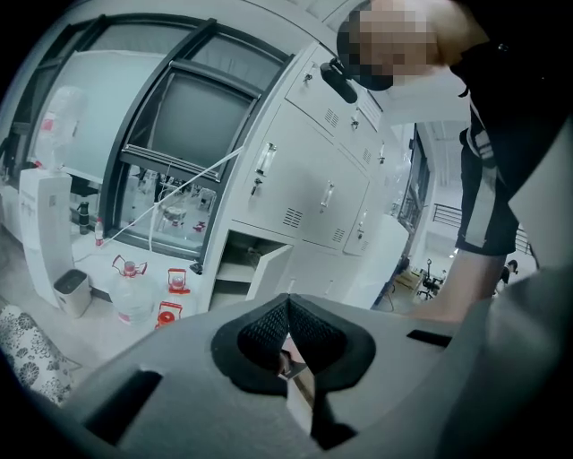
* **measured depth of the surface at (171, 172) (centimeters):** 79
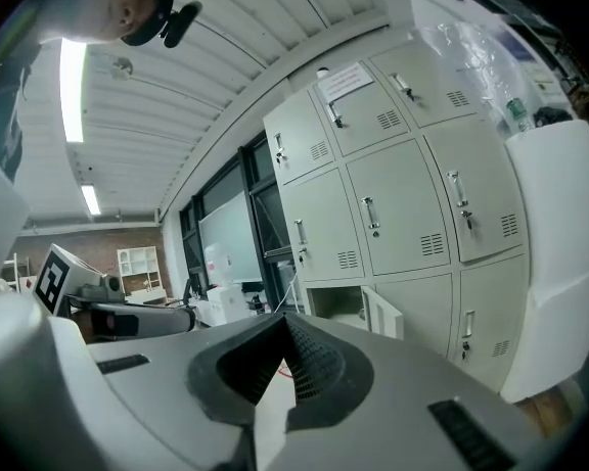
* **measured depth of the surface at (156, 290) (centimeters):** 301
